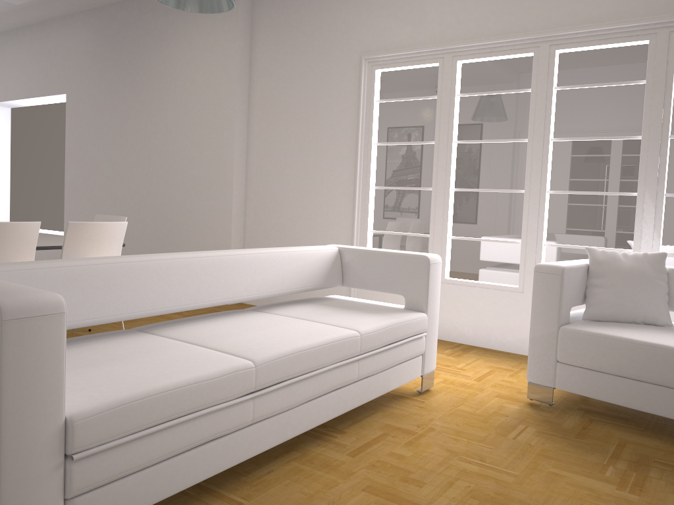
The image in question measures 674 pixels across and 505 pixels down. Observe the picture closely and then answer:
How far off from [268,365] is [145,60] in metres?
5.71

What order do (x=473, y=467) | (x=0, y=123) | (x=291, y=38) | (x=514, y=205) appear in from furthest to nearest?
(x=0, y=123) → (x=291, y=38) → (x=514, y=205) → (x=473, y=467)

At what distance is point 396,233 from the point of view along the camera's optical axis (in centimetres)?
531

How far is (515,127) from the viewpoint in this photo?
4.68m

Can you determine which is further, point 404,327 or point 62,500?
point 404,327

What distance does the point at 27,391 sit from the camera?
5.01 feet

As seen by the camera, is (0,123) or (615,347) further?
(0,123)

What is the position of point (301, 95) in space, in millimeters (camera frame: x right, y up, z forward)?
(-352, 1449, 5840)

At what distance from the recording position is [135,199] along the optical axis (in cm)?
712

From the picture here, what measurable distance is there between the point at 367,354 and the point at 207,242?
3.88 meters

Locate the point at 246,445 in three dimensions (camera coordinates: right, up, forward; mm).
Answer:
(-349, -792, 2251)

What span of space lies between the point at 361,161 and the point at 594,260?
247 centimetres

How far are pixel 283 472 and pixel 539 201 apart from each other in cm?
304

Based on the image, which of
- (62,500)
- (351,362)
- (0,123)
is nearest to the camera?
(62,500)

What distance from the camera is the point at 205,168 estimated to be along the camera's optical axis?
6398 mm

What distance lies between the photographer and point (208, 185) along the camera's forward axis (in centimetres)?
638

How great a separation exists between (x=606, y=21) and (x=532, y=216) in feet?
4.93

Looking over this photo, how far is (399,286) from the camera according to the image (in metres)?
3.57

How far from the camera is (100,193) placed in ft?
24.7

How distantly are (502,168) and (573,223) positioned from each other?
716 millimetres

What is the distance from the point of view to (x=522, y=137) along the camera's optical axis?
464 centimetres

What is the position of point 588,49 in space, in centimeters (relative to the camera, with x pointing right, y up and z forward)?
(187, 142, 435)

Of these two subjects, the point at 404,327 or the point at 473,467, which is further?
the point at 404,327
